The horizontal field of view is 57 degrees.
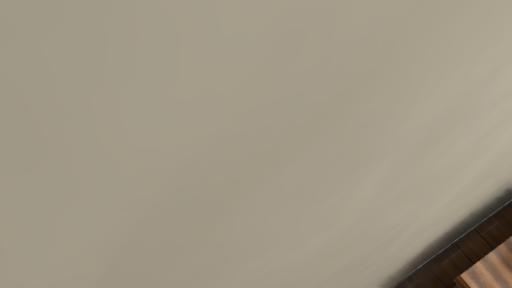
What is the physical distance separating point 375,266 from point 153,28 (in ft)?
3.33

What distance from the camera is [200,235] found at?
0.31 m

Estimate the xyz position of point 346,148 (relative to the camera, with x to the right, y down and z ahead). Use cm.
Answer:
(6.7, 0.3, 34.7)

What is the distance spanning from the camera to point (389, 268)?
4.300ft

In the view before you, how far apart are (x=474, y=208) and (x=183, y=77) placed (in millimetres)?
1430

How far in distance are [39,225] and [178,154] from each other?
66 millimetres

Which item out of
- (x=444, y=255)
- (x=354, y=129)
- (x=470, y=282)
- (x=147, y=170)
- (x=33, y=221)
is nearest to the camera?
(x=33, y=221)

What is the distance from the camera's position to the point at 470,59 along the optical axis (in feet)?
1.16

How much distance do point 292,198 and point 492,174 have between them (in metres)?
0.81

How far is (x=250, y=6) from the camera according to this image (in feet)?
0.56

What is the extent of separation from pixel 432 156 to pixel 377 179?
104 mm

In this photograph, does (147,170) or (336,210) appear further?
(336,210)

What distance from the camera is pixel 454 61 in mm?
338

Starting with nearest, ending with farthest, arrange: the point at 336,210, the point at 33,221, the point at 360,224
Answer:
the point at 33,221 < the point at 336,210 < the point at 360,224

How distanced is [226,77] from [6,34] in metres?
0.09

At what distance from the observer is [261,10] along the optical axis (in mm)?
176

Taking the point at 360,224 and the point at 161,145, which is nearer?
the point at 161,145

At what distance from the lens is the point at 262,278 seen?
1.678 feet

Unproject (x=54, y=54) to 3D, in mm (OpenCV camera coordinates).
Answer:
(-59, -26, 138)

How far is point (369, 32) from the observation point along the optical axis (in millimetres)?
235

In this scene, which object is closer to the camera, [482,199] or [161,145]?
[161,145]

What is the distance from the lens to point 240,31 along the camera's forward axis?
178 millimetres

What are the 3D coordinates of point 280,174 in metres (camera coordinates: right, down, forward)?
(0.016, 0.020, 0.311)
